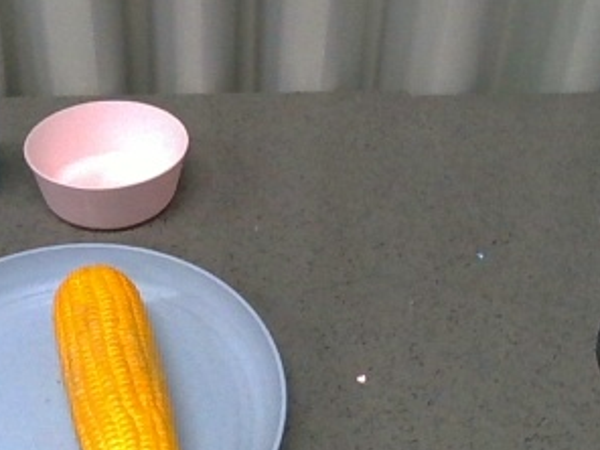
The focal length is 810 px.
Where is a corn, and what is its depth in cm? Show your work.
Pixel: (118, 398)
Endpoints: (71, 416), (169, 392)
Span in the image = sqrt((169 - 71)^2 + (416 - 392)^2) = 101 px
Real span ≈ 4.8 cm
Distance = focal length * real span / span in the image = 810 * 4.8 / 101 = 38.5 cm
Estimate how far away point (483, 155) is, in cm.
64.7
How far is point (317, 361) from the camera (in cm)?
45.8
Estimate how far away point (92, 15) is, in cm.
72.2
